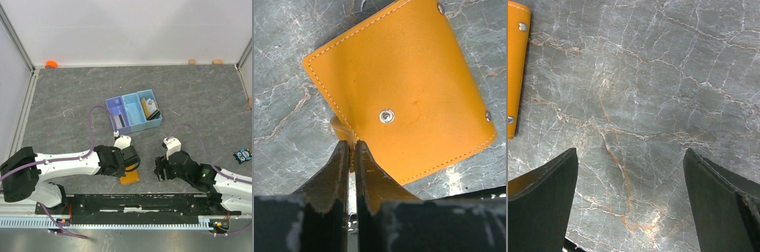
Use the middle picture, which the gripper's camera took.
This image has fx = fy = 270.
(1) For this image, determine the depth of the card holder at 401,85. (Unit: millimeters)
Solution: I'd say 147 mm.
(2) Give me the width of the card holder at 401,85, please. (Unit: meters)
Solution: About 0.075 m across.
